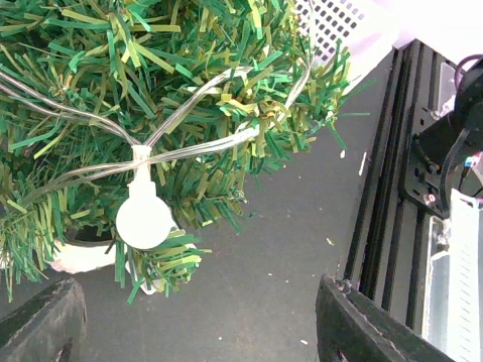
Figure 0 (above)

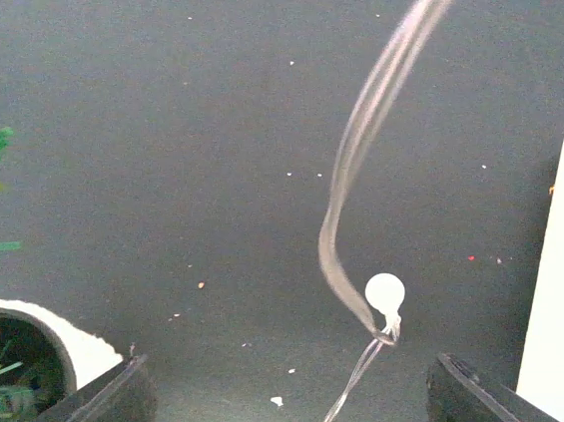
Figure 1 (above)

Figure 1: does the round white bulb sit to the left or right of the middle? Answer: Right
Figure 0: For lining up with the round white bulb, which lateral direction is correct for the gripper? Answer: Left
